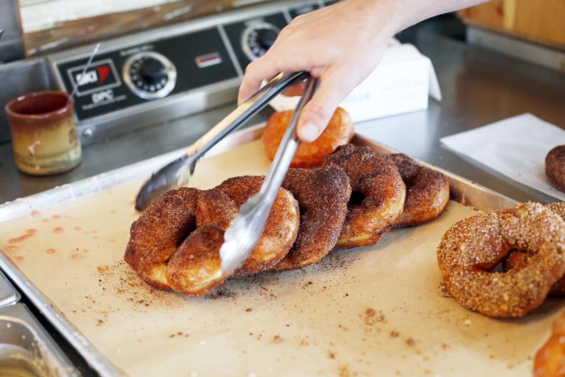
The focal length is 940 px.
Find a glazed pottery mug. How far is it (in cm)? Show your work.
Pixel: (43, 132)
Endpoints: (35, 92), (53, 174)
Size in the image = √((53 − 35)² + (174 − 92)²) = 84 px
Actual size ≈ 9.5 cm
Distance = focal length × actual size / size in the image = 940 × 9.5 / 84 = 106.3 cm
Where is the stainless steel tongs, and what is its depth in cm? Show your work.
Pixel: (265, 195)
Endpoints: (225, 273), (316, 80)
Size in the image = √((316 − 225)² + (273 − 80)²) = 213 px
Actual size ≈ 17.6 cm
Distance = focal length × actual size / size in the image = 940 × 17.6 / 213 = 77.7 cm
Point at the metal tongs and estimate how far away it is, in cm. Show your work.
Pixel: (269, 187)
Endpoints: (222, 270), (298, 72)
Size in the image = √((298 − 222)² + (270 − 72)²) = 212 px
Actual size ≈ 18.6 cm
Distance = focal length × actual size / size in the image = 940 × 18.6 / 212 = 82.5 cm
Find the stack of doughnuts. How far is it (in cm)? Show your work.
Pixel: (291, 220)
Endpoints: (124, 257), (444, 177)
Size in the image = √((444 − 124)² + (257 − 177)²) = 330 px
Actual size ≈ 30.6 cm
Distance = focal length × actual size / size in the image = 940 × 30.6 / 330 = 87.2 cm
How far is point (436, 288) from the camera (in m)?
0.850
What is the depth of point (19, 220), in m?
0.974
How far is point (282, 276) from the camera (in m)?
0.879
